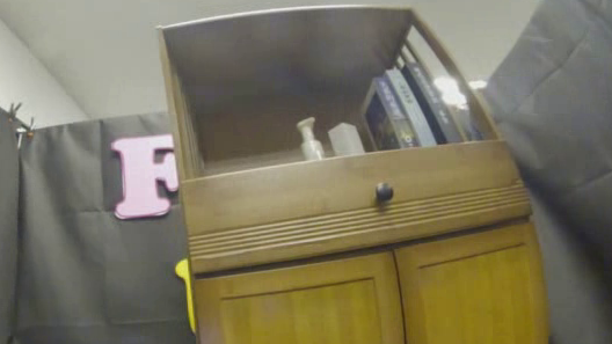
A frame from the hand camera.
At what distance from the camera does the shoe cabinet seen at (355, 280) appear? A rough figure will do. The camera sees the shoe cabinet seen at (355, 280) at a depth of 0.45 m.
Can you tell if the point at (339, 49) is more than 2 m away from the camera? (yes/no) no
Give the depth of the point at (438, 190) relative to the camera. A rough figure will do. The z-distance from the camera to the point at (438, 190) is 0.51 m.
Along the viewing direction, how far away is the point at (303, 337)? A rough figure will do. The photo places the point at (303, 337) at a depth of 0.41 m.
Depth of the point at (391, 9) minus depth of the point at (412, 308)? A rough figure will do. The point at (391, 9) sits deeper in the scene than the point at (412, 308), by 0.32 m.
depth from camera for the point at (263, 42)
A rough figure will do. Seen from the camera, the point at (263, 42) lies at a depth of 0.80 m.
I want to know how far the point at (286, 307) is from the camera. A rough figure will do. Measured from the camera, the point at (286, 307) is 0.42 m away.
